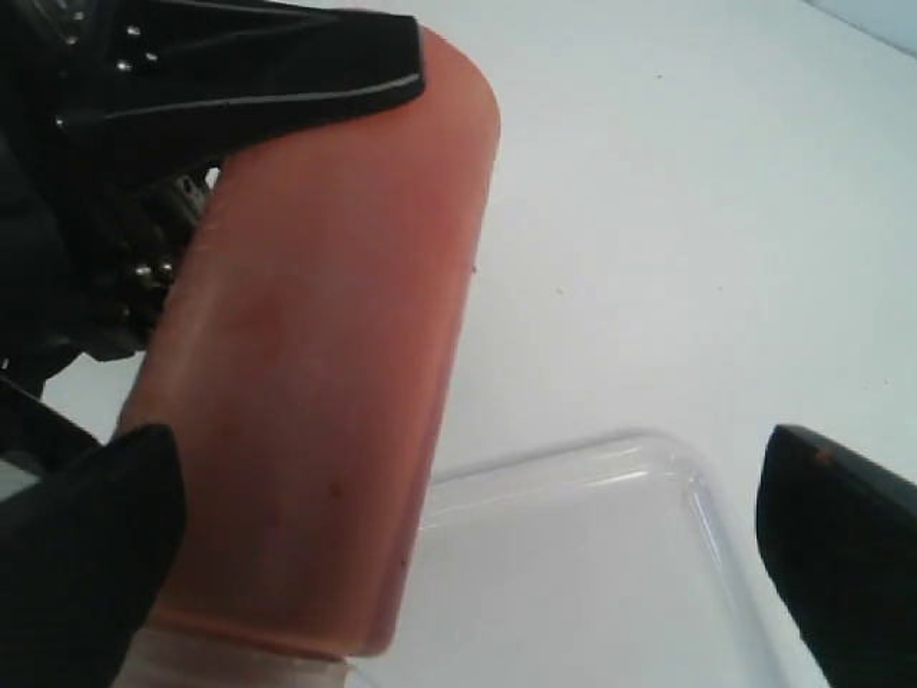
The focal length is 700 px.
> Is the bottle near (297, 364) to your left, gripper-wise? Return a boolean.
True
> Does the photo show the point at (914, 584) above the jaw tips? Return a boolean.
False.
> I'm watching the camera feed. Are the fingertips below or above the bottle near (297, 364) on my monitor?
In the camera image, the fingertips are below the bottle near (297, 364).
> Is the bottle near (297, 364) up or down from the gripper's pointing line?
The gripper should go up.
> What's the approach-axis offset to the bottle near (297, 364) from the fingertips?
The bottle near (297, 364) is 10 mm ahead.
